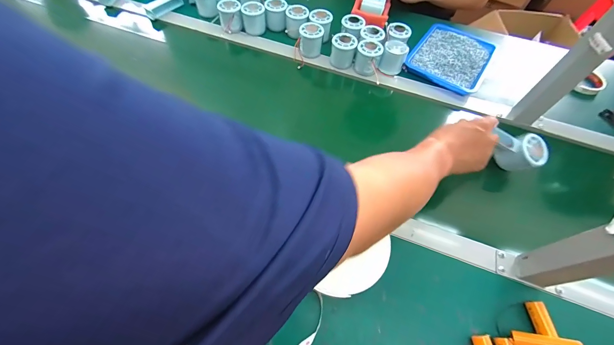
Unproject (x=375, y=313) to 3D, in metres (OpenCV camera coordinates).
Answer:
(0.099, 0.202, 0.388)

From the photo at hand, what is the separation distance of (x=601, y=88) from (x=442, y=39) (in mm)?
376

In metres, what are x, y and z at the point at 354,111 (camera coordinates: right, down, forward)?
(0.211, -0.269, 1.192)

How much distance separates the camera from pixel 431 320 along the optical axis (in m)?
0.386

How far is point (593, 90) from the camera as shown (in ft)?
2.098

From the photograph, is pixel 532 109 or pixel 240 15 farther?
pixel 240 15

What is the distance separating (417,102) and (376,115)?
17.5cm

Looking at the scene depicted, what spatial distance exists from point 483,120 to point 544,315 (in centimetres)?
28.5

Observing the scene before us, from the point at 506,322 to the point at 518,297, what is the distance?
4.9 centimetres

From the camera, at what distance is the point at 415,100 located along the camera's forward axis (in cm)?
109.3

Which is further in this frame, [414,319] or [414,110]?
[414,110]

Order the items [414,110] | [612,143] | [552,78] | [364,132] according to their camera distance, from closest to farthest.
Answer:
1. [552,78]
2. [612,143]
3. [414,110]
4. [364,132]

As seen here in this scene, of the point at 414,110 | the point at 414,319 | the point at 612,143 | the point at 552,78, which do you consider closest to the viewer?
the point at 414,319

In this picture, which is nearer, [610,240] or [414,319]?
[610,240]

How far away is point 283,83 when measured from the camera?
3.504ft

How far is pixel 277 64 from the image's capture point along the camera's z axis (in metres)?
1.004

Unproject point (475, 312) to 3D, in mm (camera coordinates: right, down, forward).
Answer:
(245, 204, 394)

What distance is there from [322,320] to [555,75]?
0.594 meters

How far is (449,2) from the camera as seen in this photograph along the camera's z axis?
78.3cm

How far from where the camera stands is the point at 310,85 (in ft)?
3.636

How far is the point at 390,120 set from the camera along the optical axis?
3.829 feet

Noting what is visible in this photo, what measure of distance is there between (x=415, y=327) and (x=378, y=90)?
1.761 feet

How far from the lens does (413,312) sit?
1.282 ft
